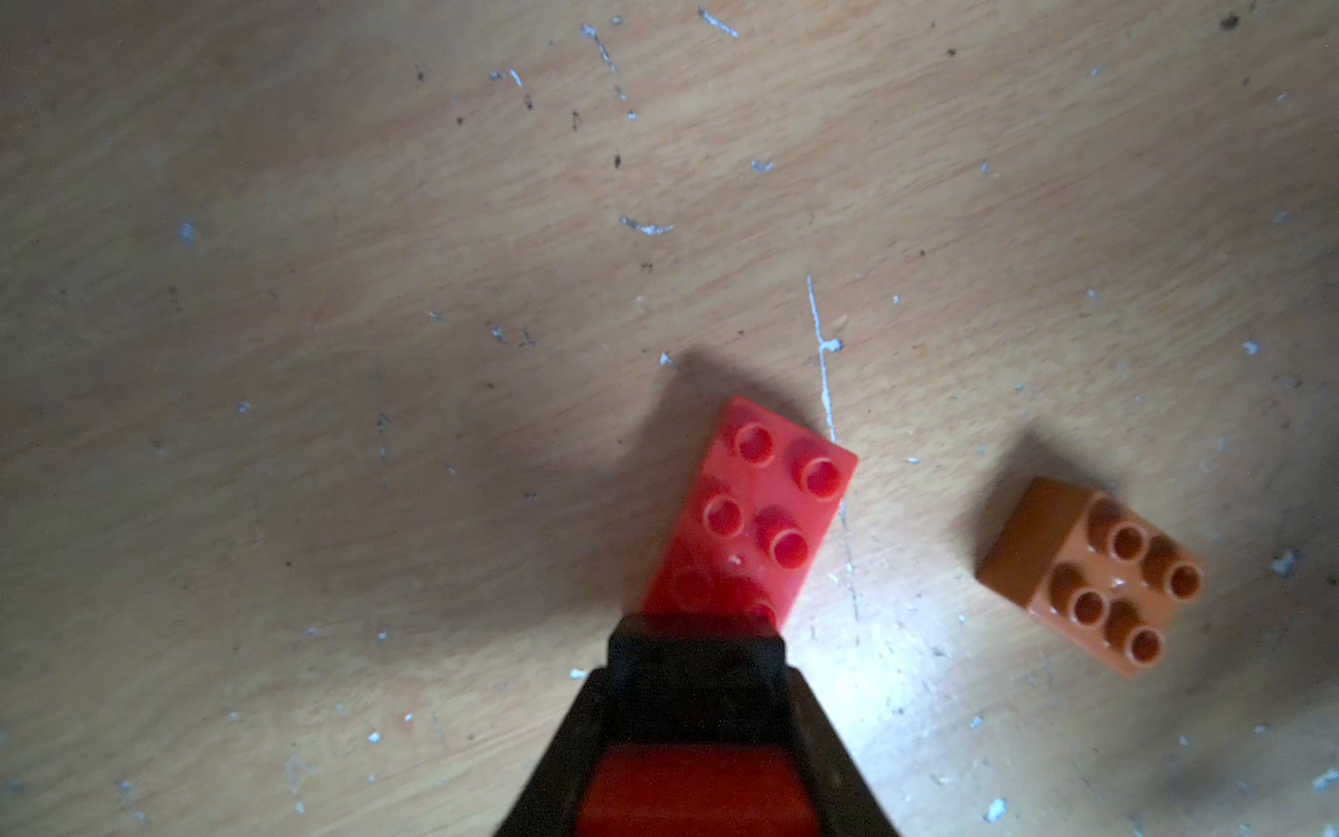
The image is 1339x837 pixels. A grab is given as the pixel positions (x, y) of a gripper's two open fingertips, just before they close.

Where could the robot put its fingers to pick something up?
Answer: [[999, 700], [1141, 431]]

